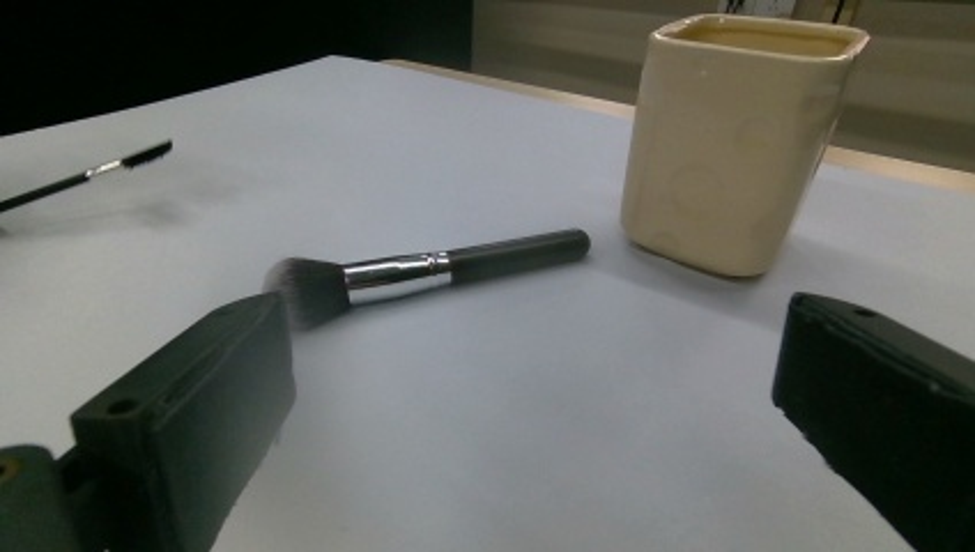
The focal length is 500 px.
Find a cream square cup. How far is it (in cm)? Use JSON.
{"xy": [736, 139], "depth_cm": 21.3}
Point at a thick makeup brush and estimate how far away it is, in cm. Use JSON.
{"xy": [426, 267], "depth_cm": 24.4}
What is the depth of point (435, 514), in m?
0.16
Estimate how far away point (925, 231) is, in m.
0.29
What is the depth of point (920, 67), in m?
1.13
